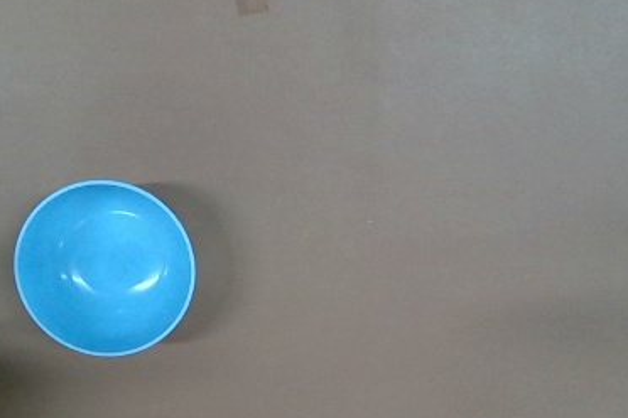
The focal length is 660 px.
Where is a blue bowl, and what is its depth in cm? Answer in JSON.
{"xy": [105, 265], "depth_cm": 54.0}
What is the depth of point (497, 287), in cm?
54.8
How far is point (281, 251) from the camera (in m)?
0.542
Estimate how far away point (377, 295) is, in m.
0.549
